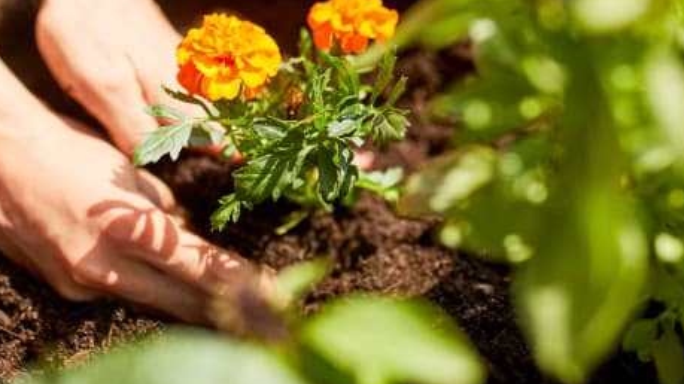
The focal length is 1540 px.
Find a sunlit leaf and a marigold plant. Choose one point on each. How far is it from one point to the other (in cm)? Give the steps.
Sunlit leaf: pixel (395, 346), depth ≈ 58.6 cm
Marigold plant: pixel (286, 107), depth ≈ 86.9 cm
Gap in the image plane ≈ 10.7 cm
Depth gap = 86.9 - 58.6 = 28.3 cm
Straight-line distance = √(gap in the image plane² + depth gap²) = √(10.7² + 28.3²) = 30.3 cm
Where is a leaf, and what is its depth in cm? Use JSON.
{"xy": [584, 247], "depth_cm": 61.3}
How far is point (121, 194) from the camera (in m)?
0.89
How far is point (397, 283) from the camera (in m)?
0.89
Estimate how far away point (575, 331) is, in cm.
60.6
